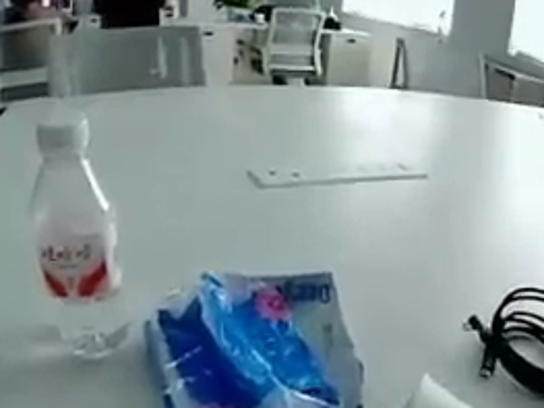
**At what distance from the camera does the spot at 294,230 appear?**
0.485 meters.

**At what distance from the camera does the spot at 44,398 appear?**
0.251 meters.

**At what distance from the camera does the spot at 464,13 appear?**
2.898 meters.

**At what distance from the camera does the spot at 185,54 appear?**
1.127 meters.

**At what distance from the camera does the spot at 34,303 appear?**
0.337 meters.

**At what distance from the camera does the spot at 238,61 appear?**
3.703 meters.

